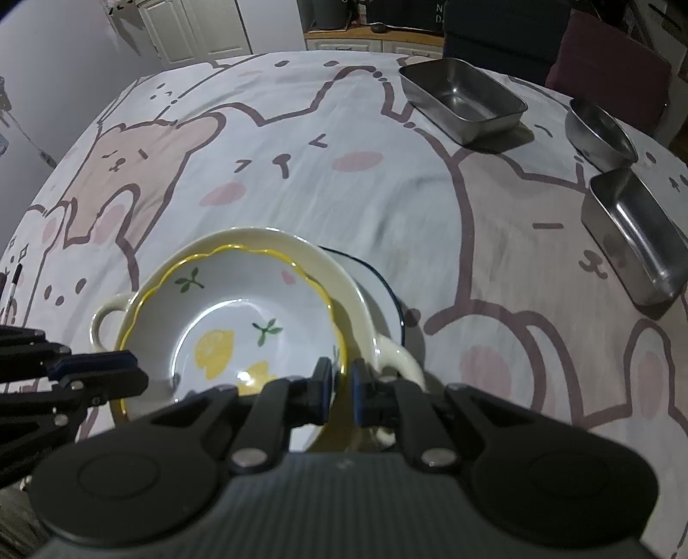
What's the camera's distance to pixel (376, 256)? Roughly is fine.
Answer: About 0.27 metres.
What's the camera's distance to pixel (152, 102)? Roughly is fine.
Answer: About 0.46 metres.
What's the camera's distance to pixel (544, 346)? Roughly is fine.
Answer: About 0.22 metres.
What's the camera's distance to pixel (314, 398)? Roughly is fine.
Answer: About 0.09 metres.
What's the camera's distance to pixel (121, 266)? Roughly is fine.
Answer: About 0.30 metres.
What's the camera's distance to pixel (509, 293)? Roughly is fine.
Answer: About 0.24 metres.
